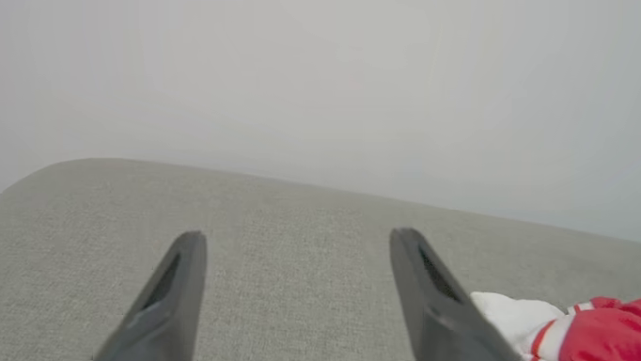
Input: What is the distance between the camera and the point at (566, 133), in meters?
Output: 0.646
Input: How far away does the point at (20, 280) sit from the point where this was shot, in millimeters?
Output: 318
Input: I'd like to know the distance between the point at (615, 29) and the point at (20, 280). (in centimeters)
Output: 68.9
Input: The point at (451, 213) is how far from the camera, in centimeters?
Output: 45.0
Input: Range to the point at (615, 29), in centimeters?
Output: 57.9
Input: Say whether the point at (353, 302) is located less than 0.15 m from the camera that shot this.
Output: no
